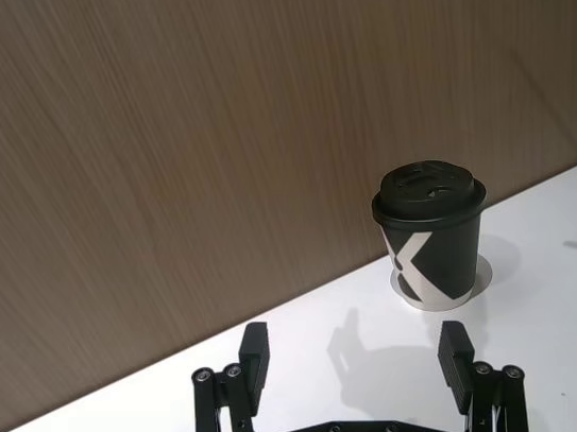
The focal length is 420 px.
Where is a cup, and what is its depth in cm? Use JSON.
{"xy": [428, 204], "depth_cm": 29.6}
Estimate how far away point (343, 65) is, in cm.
35.2
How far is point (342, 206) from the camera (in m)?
0.41
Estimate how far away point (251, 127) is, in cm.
33.6
